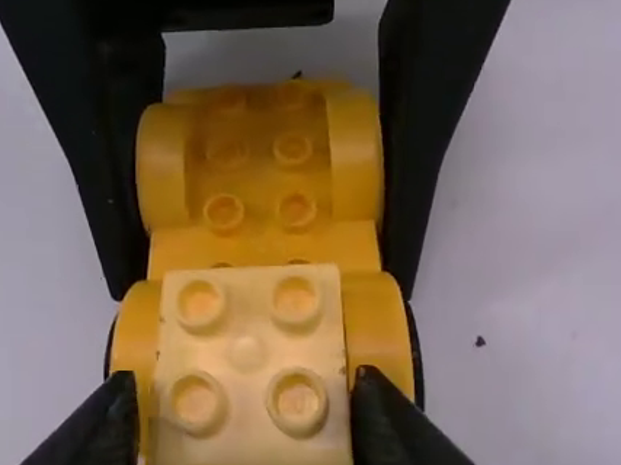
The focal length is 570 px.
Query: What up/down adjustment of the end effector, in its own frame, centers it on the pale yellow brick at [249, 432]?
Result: down 0.1 centimetres
